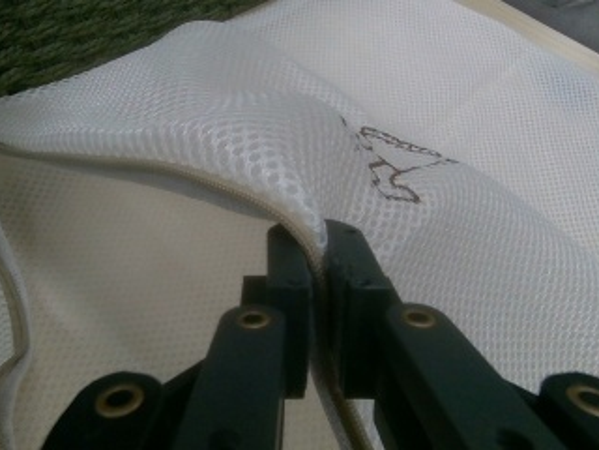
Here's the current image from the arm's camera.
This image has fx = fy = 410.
Question: how far is it the surface at (594, 327) to the surface at (403, 405)
Use inches.
Answer: about 7.8 in

Question: How far does the surface at (403, 405) lie from the point of view of this shot? Use inches.
Answer: about 2.6 in

Question: the depth at the surface at (261, 21)? Use inches.
Answer: about 13.1 in

Question: For this image, determine the depth of the surface at (173, 218). Use inches.
Answer: about 8.7 in

Question: Is the surface at (268, 349) nearer to the camera than the surface at (594, 327), or the other way round?
Answer: the surface at (268, 349)

Question: Could you work out the distance between the surface at (173, 218) and the surface at (143, 265)? Use inches.
Answer: about 1.2 in

Question: Quick one: depth of the surface at (204, 229)? Use inches.
Answer: about 8.6 in

